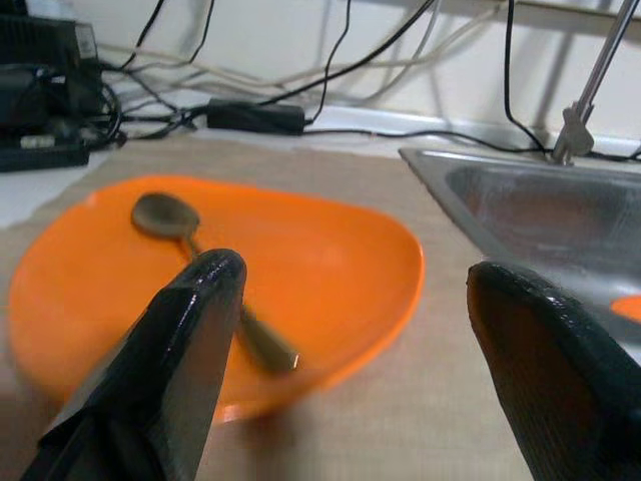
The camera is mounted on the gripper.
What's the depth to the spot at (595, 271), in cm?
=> roughly 65.5 cm
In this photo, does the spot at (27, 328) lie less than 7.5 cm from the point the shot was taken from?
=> no
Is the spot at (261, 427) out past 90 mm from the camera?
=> yes
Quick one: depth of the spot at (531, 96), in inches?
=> roughly 24.9 in
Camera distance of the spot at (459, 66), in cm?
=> roughly 60.1 cm
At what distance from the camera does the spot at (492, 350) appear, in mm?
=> roughly 91 mm
